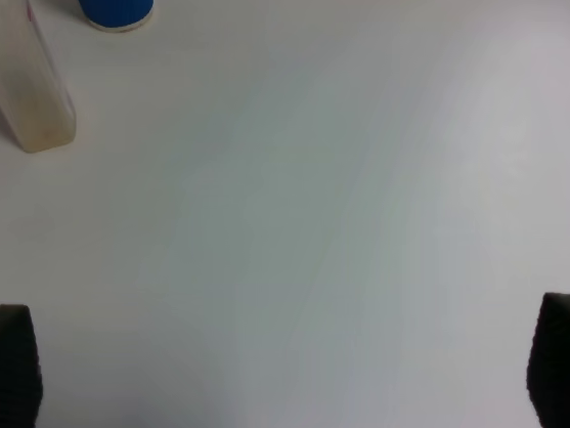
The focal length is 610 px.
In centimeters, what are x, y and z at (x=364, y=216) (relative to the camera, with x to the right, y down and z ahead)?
(5.2, 0.2, 40.2)

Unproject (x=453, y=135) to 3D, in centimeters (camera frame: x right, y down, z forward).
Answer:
(12.0, -5.6, 44.5)

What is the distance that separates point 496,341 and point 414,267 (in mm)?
61

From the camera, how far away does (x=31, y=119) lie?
392 millimetres

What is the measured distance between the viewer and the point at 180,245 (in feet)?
1.265

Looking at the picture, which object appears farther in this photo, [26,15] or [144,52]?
[144,52]

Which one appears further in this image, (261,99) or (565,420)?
(261,99)

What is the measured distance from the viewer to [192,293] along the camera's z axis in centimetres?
36.6

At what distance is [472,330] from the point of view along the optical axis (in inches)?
14.06

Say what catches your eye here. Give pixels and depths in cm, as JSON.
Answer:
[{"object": "bottle", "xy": [18, 58], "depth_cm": 35.0}]

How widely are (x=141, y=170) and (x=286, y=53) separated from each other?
0.157 meters

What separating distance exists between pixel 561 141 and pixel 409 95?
0.110m

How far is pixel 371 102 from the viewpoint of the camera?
0.463 meters

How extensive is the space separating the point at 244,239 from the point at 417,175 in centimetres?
12.8

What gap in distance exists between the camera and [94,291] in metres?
0.365

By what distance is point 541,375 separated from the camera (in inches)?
4.79

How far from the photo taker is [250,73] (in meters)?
0.478

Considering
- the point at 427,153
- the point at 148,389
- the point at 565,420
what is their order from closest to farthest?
the point at 565,420, the point at 148,389, the point at 427,153
